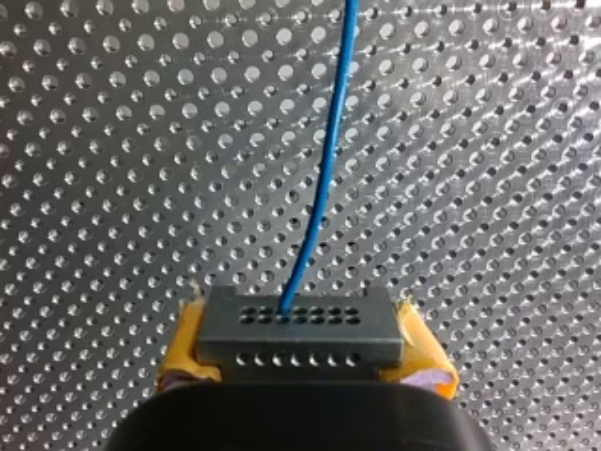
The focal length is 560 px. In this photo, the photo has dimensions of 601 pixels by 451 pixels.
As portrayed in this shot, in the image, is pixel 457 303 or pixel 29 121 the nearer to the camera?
pixel 29 121

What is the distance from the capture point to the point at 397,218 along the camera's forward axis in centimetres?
38.6

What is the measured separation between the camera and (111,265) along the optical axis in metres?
0.392

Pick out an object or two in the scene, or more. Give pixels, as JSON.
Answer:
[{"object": "blue cable", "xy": [325, 160]}, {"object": "grey connector", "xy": [303, 320]}]

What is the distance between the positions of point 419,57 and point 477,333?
0.212 metres

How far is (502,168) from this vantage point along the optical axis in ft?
1.225

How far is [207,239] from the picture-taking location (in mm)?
386

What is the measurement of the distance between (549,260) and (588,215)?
40 millimetres

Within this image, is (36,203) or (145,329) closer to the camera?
(36,203)

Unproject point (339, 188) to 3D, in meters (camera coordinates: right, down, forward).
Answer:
(0.025, -0.024, 0.375)

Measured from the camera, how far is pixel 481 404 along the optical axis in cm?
46.1

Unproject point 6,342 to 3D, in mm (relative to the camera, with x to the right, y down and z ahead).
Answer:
(-218, 87, 415)

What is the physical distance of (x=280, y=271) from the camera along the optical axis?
1.312 ft

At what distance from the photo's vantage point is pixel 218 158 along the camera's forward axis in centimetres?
36.2

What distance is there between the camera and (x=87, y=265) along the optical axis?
1.283 feet

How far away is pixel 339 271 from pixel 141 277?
140mm

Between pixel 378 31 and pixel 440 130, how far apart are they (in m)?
0.074

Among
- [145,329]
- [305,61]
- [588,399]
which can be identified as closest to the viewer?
[305,61]
